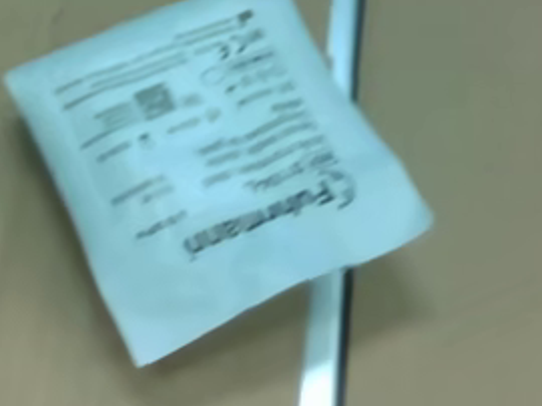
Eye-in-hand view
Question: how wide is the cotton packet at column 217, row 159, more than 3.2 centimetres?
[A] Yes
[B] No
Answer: A

